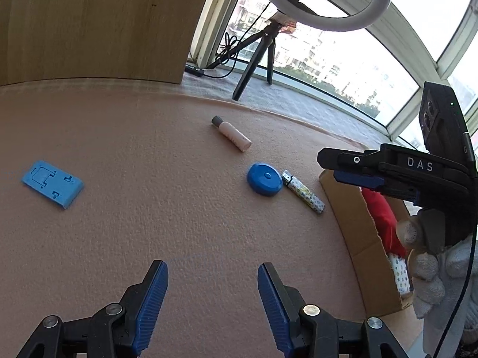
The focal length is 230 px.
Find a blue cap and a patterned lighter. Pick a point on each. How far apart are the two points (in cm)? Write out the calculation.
Blue cap: at (265, 180), depth ≈ 28.8 cm
Patterned lighter: at (289, 180), depth ≈ 31.1 cm
Offset across the image ≈ 4.2 cm
Depth offset = 31.1 - 28.8 = 2.3 cm
Straight-line distance = √(offset across the image² + depth offset²) = √(4.2² + 2.3²) = 4.8 cm
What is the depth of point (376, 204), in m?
0.274
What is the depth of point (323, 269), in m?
0.258
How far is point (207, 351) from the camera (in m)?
0.171
